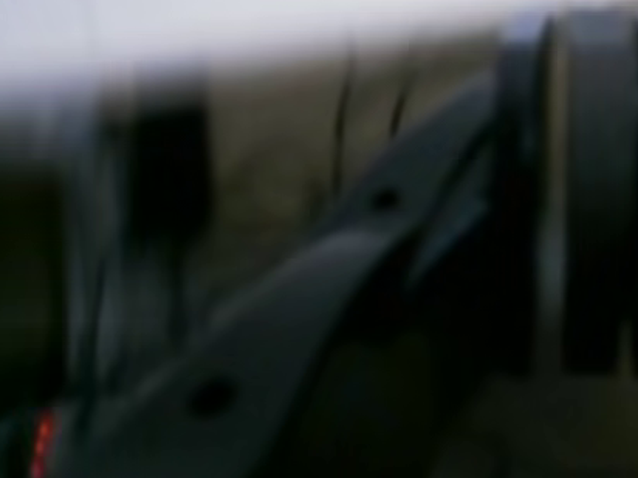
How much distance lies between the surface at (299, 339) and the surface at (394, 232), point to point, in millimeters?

17

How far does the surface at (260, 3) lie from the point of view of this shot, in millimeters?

187

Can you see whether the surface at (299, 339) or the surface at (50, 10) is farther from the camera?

surface at (50, 10)

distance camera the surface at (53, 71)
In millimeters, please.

208

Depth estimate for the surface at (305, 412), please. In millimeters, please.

69

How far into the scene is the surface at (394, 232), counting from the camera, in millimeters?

86

